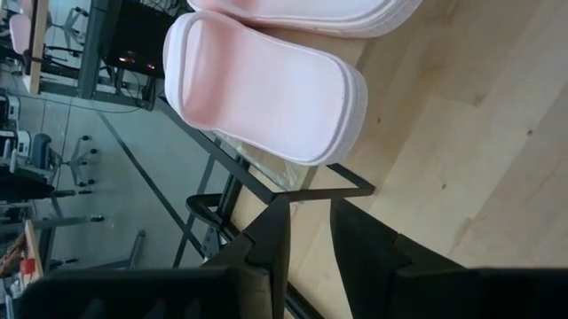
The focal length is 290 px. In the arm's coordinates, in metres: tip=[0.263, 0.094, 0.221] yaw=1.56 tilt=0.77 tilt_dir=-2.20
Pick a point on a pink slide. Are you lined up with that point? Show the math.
Pink slide: pixel (261, 89)
Going straight down, the gripper lands at: (438, 192)
Offset right in the picture ≈ -0.088 m
Offset up in the picture ≈ 0.083 m
Picture right, in the arm's axes = (cos(yaw), sin(yaw)) = (cos(1.56), sin(1.56)) = (0.011, 1.000)
Picture up, in the arm's axes = (-sin(yaw), cos(yaw)) = (-1.000, 0.011)
Move = offset right × picture right + offset up × picture up = -0.088 × (0.011, 1.000) + 0.083 × (-1.000, 0.011) = (-0.084, -0.087) m
Target = tip + move = (0.263, 0.094) + (-0.084, -0.087) = (0.179, 0.007) m
Length of the move = √((-0.084)² + (-0.087)²) = 0.121 m
Lined up (within 0.02 m)? 0.121 ≥ 0.02, so no
